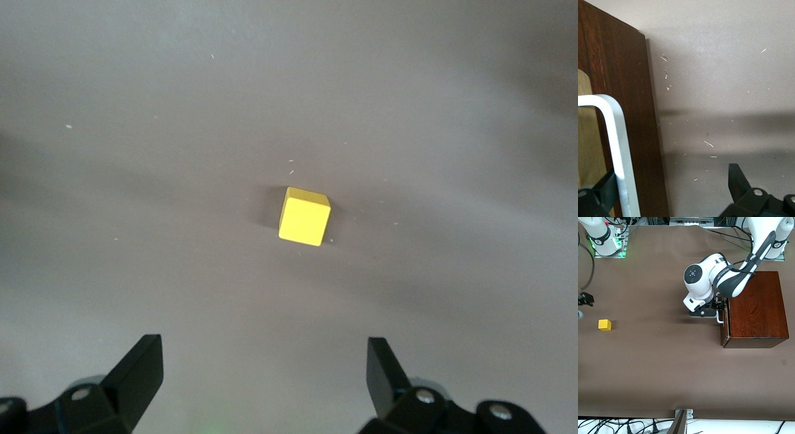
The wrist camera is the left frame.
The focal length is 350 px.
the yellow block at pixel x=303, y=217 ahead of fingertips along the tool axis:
23.1 cm
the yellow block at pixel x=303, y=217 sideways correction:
right: 2.7 cm
